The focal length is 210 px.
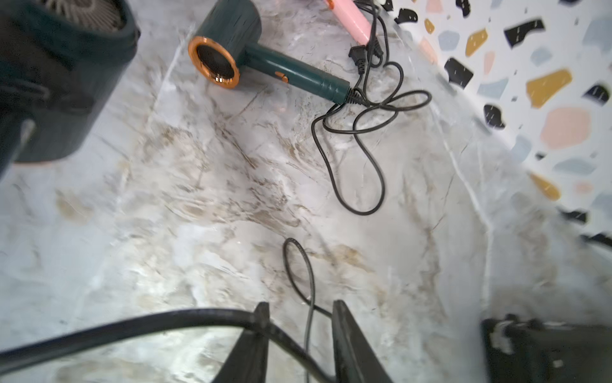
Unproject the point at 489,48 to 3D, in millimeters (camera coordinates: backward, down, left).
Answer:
(-354, -219, -311)

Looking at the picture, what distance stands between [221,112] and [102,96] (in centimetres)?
22.8

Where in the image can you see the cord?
(149, 321)

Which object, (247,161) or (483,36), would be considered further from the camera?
(483,36)

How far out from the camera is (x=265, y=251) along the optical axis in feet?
0.92

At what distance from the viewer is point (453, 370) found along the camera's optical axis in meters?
0.26

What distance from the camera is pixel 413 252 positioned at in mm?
299

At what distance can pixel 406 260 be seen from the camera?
294 millimetres

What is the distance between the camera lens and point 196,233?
278mm

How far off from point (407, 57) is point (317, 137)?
0.816 feet

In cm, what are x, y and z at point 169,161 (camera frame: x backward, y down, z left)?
(-30.2, -3.8, 18.6)

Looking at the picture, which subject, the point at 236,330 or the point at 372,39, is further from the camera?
the point at 372,39

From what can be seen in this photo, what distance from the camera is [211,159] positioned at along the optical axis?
30.8cm

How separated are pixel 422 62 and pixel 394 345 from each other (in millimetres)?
453

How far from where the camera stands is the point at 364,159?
0.33 metres

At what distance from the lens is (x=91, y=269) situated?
0.26 m

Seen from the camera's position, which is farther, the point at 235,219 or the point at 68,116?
the point at 235,219

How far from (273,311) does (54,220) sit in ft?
0.96
